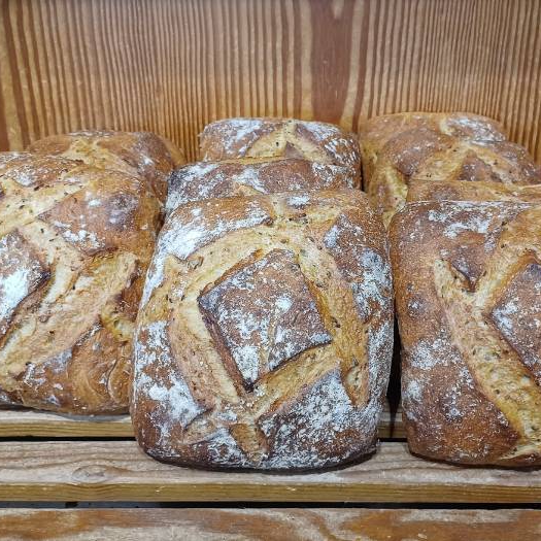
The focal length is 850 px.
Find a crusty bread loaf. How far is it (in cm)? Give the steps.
Location: (264, 332)
Edges: (204, 466), (328, 192)
Size in pixels = sqrt((328 - 204)^2 + (466 - 192)^2) = 301 px
True size: about 24.0 cm
Distance = focal length * true size / size in pixels = 850 * 24.0 / 301 = 67.8 cm
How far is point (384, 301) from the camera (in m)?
0.698
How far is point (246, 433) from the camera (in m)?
0.670
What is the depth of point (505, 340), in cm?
67.2
